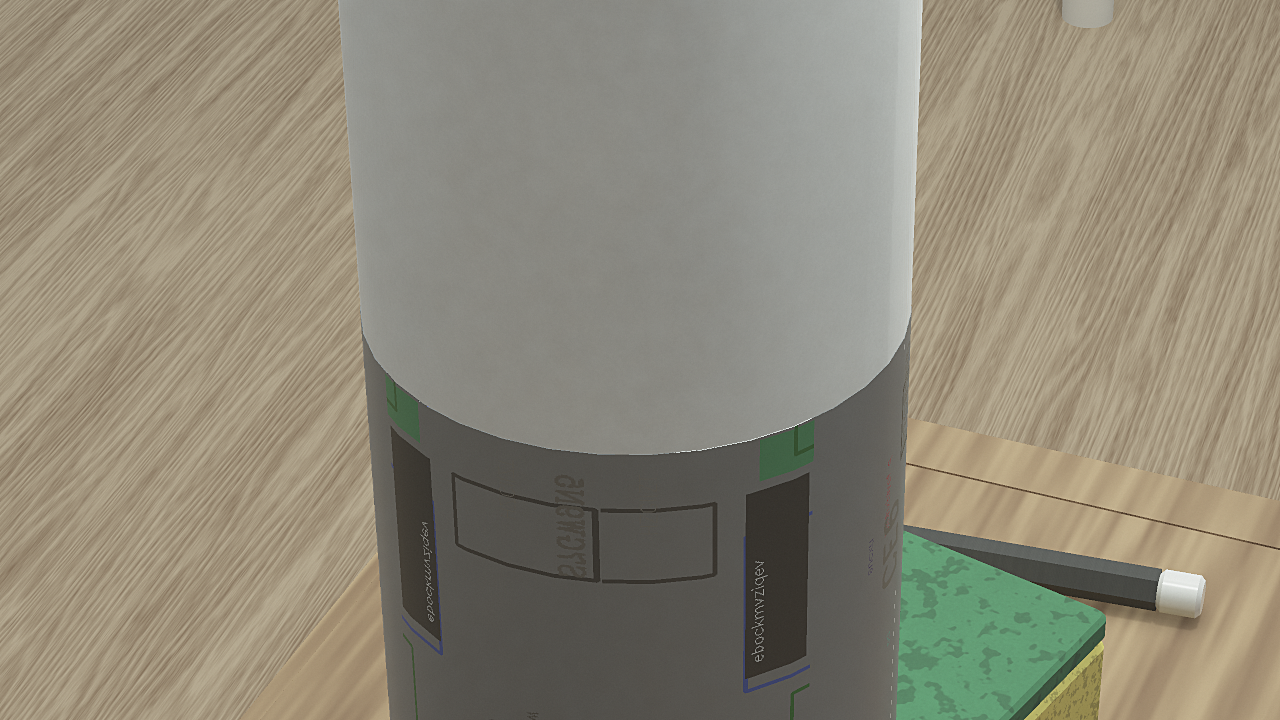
(1) Tell me how far into the scene pixel [340, 307] sits, measured from the camera. [millimeters] Reply in plain English.
Solution: It's roughly 1558 mm from the lens.
(2) Give an estimate of the distance between pixel [340, 307] and pixel [348, 356]. [millimeters] Reply in plain English.
Solution: ~43 mm
(3) Which has more distance from the camera: pixel [896, 541] or pixel [1255, 704]? Reply in plain English.
Solution: That's pixel [1255, 704].
(4) Camera-to-pixel [333, 34] range in millimeters? Reply in plain English.
Solution: Pixel [333, 34] sits about 1792 mm away.
(5) Pixel [348, 356] or pixel [470, 652]: which one is nearer the camera? Reply in plain English.
Solution: That would be pixel [470, 652].
(6) Depth to pixel [647, 622], please. [millimeters] Reply in plain English.
Solution: The camera is 502 mm from pixel [647, 622].
